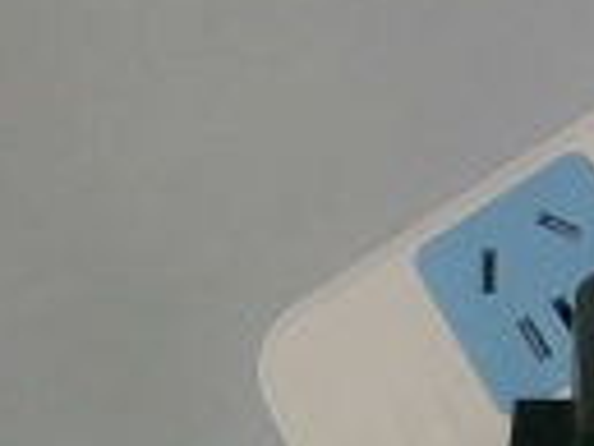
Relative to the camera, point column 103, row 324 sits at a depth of 22.8 cm.
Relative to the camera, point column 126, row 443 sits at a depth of 21.4 cm.
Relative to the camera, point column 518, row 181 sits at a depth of 16.5 cm.
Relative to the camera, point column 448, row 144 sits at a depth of 20.7 cm.
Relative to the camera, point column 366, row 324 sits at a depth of 16.8 cm.
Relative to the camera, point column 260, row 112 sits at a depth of 23.1 cm.
